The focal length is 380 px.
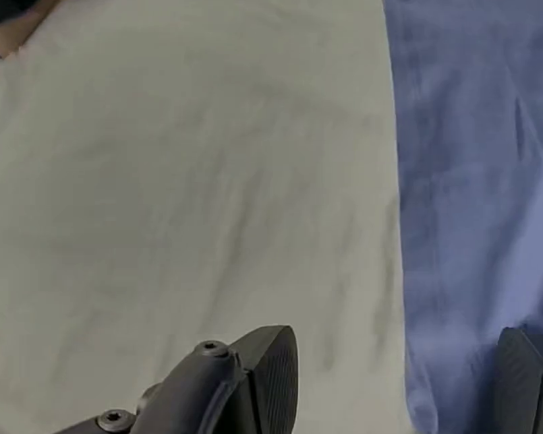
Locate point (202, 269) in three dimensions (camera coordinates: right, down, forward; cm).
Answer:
(-4.5, 3.3, 24.5)

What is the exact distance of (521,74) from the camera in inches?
9.65

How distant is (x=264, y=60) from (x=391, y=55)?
0.382 ft

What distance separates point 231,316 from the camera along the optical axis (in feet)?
0.735

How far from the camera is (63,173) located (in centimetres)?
33.8

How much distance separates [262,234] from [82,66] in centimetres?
37.0

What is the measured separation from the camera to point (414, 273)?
0.200m

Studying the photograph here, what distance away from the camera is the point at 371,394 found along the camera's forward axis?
0.592ft

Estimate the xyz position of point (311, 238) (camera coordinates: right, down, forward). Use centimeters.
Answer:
(2.4, 1.3, 23.2)

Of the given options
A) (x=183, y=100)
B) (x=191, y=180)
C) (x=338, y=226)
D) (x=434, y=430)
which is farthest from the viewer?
(x=183, y=100)

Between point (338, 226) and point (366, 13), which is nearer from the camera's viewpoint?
point (338, 226)

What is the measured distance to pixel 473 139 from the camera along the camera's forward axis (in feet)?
0.758

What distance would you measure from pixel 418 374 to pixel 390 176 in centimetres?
12.4

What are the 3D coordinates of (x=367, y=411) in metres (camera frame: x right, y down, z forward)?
(0.042, 0.100, 0.177)

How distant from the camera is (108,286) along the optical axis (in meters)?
0.260

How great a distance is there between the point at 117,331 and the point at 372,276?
0.168m

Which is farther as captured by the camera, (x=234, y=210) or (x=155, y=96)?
(x=155, y=96)

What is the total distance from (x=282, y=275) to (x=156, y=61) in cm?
28.9

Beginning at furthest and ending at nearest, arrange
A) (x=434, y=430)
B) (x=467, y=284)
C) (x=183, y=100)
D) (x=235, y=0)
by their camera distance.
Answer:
(x=235, y=0) → (x=183, y=100) → (x=467, y=284) → (x=434, y=430)

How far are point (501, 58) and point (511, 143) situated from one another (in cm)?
9.8

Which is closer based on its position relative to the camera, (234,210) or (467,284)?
(467,284)

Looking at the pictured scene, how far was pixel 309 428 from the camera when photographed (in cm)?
18.2

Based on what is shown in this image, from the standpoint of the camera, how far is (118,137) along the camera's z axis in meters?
0.338
